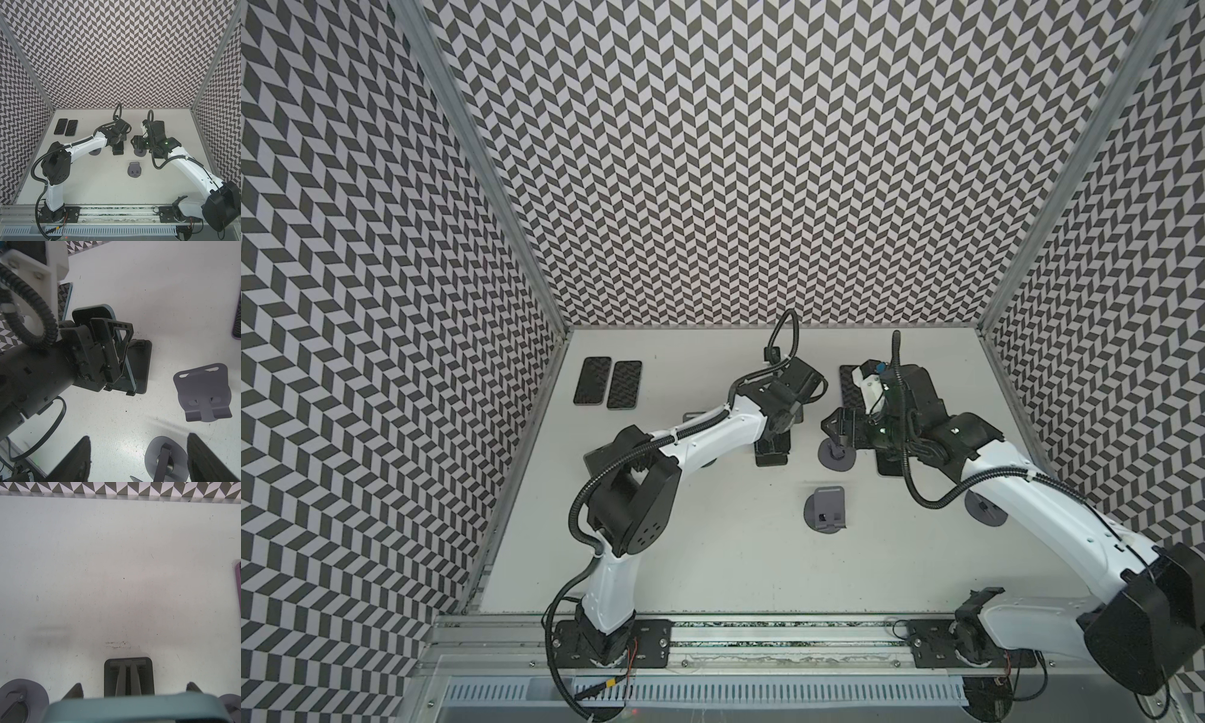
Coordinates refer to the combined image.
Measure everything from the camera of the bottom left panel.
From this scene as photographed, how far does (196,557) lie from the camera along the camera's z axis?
0.254 meters

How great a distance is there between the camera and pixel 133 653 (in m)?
0.203

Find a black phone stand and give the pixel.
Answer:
[128,676]

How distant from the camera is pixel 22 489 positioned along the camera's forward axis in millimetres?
337

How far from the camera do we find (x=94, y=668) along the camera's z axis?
0.200 metres

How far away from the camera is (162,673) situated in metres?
0.192

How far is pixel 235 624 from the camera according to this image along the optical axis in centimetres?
21.0

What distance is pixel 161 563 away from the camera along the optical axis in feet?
0.833

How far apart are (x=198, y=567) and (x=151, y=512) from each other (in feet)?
0.486

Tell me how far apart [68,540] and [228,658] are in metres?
0.340

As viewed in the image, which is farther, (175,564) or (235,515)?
(235,515)

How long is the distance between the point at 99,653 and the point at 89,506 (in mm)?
284

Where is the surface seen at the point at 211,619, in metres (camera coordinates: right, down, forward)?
(0.151, 0.027, 0.215)

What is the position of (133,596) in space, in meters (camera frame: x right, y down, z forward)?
(0.024, -0.008, 0.234)

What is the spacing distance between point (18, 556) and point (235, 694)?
42.1cm

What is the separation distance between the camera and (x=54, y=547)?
27.5 centimetres

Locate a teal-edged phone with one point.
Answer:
[137, 709]

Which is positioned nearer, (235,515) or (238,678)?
(238,678)

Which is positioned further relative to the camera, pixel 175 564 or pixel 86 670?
pixel 175 564
